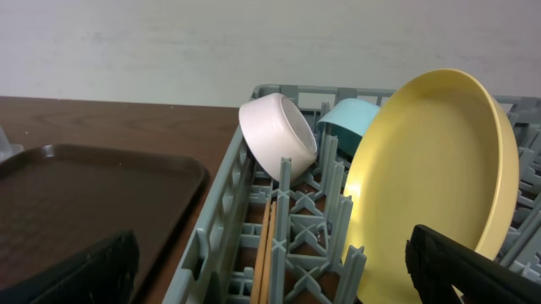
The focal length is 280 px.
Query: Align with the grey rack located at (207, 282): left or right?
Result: left
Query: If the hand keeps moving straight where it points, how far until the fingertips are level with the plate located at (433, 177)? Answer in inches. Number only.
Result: 4.2
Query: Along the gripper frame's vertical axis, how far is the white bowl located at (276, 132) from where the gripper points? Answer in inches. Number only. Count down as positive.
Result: 1.4
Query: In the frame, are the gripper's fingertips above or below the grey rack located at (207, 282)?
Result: above
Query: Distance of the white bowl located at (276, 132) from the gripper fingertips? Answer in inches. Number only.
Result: 8.3
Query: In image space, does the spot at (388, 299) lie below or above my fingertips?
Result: below
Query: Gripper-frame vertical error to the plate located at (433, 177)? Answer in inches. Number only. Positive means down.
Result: 1.3
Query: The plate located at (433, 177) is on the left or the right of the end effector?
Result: right
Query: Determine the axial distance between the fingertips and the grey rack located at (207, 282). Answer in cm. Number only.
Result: 6.7
